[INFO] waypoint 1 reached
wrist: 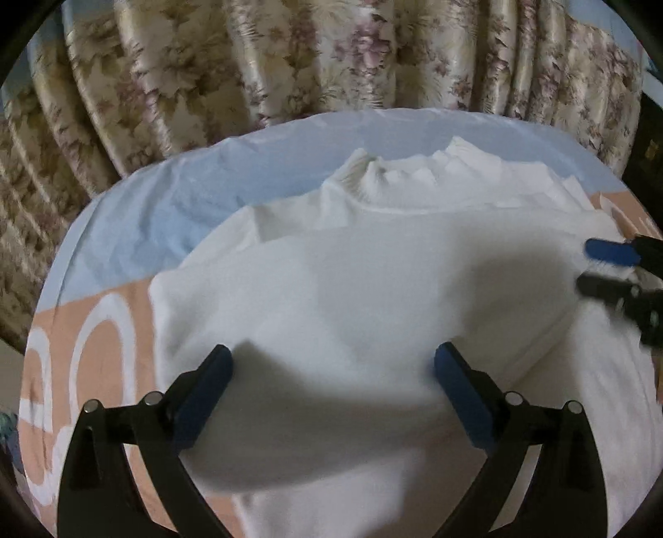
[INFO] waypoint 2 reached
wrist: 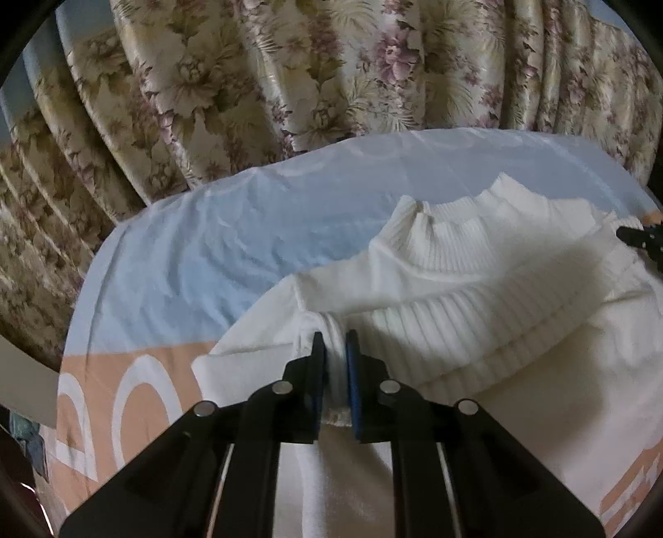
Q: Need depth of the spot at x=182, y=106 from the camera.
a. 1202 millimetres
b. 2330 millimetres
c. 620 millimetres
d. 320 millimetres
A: d. 320 millimetres
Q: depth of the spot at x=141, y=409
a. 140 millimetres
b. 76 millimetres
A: a. 140 millimetres
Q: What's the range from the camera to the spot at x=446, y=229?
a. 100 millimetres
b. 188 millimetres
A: b. 188 millimetres
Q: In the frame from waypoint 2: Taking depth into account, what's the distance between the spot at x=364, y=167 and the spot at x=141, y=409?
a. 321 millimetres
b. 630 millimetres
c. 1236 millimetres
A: a. 321 millimetres
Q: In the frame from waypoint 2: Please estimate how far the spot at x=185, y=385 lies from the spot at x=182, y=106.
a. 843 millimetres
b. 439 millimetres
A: b. 439 millimetres
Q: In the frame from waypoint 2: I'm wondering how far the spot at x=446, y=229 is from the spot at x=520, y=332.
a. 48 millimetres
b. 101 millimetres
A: b. 101 millimetres
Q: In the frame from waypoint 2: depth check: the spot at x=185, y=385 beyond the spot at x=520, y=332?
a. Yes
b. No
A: a. Yes
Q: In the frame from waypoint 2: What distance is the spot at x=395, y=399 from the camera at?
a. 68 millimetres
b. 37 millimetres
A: a. 68 millimetres
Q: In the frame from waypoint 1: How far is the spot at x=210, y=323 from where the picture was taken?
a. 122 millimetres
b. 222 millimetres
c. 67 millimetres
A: a. 122 millimetres
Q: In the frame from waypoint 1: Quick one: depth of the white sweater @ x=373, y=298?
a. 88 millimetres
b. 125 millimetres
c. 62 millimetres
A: b. 125 millimetres
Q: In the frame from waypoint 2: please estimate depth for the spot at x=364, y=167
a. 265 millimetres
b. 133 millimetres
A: a. 265 millimetres
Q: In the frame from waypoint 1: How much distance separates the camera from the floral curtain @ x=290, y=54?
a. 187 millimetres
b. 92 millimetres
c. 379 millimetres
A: c. 379 millimetres
